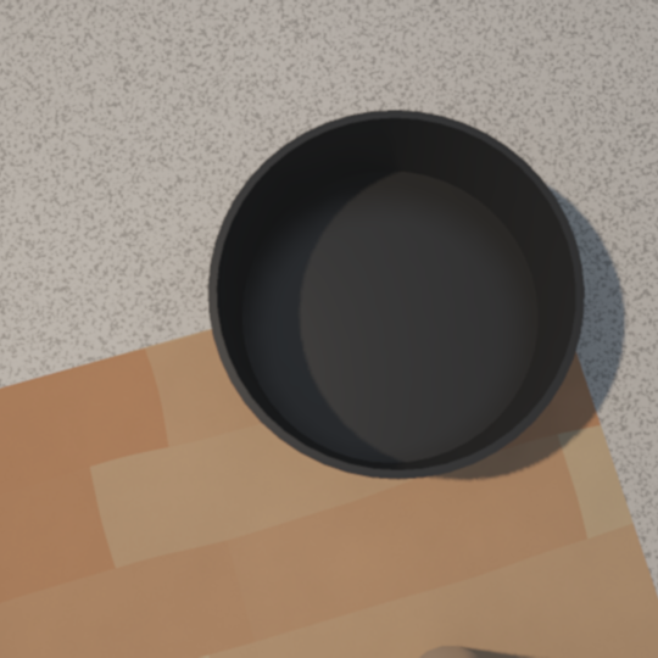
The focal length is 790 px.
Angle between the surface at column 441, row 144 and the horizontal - 89°
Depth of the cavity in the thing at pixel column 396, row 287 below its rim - 0.04 m
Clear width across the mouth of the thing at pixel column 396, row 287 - 0.10 m
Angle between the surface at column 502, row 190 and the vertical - 2°
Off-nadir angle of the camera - 9°
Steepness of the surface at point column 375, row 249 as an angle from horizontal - 0°
